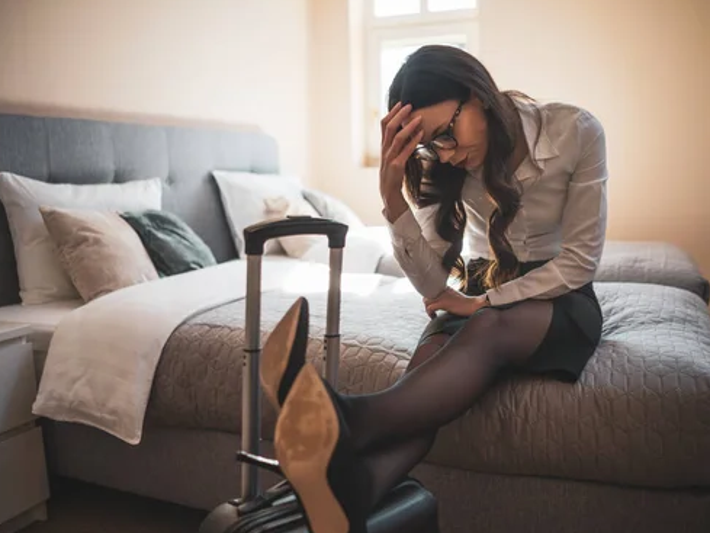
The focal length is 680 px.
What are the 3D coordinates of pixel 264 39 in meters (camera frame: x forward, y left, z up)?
(3.74, 0.49, 1.23)

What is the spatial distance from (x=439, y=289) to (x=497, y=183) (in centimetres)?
28

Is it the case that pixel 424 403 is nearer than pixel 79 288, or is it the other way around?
pixel 424 403

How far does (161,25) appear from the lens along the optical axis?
9.54 ft

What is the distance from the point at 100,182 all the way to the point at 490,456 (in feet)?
5.56

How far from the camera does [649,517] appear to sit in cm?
132

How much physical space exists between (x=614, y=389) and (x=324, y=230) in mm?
663

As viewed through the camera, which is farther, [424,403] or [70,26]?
[70,26]

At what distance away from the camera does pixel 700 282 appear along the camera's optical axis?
2495 millimetres

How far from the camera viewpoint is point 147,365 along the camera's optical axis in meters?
1.69

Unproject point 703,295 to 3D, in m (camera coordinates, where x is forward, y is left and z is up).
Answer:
(2.51, -1.31, -0.11)

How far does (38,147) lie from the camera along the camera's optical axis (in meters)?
2.17

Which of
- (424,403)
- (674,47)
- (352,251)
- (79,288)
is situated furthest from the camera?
(674,47)

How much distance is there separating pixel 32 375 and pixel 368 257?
1.40 m

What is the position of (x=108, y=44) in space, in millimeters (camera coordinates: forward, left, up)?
(2603, 925, 833)

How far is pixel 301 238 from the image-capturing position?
302cm

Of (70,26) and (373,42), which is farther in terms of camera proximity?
(373,42)

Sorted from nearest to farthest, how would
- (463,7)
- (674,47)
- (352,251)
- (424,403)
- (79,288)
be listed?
(424,403) → (79,288) → (352,251) → (674,47) → (463,7)

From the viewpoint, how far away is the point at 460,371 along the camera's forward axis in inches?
50.0

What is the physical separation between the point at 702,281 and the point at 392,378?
1586mm

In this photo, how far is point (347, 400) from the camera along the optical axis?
1088 millimetres

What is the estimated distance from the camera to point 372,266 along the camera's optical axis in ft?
9.20

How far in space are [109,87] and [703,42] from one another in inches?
114
